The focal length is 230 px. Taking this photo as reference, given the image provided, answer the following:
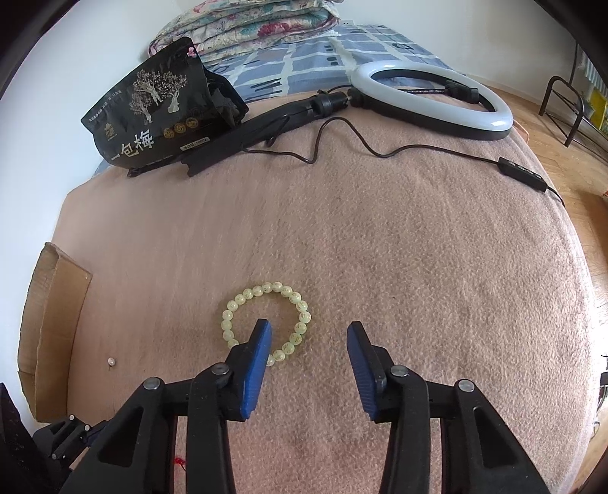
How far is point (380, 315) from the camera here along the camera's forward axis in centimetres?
14.0

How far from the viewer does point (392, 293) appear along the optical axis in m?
0.144

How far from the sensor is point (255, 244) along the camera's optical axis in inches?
7.14

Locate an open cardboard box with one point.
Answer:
(49, 315)

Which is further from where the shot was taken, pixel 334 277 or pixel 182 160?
pixel 182 160

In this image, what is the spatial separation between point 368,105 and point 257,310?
0.866 feet

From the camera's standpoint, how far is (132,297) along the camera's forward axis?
0.187 metres

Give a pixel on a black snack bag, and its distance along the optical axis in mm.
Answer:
(159,102), 184 mm

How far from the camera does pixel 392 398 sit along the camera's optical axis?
0.067 metres

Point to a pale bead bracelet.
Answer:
(304,317)

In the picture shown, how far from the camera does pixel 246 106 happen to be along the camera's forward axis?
0.847 feet

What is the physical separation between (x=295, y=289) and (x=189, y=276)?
0.310ft

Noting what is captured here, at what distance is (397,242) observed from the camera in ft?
0.521

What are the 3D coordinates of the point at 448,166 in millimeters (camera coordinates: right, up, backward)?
(137, 93, -180)

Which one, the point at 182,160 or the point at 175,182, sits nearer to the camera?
the point at 182,160

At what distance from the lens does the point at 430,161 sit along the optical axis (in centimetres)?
18.7

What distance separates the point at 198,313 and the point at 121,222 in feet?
0.697

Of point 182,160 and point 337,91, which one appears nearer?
point 182,160

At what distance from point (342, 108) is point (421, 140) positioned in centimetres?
10.8

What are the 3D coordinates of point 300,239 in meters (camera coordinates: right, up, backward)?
(-0.004, 0.018, -0.175)

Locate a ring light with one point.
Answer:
[436, 101]
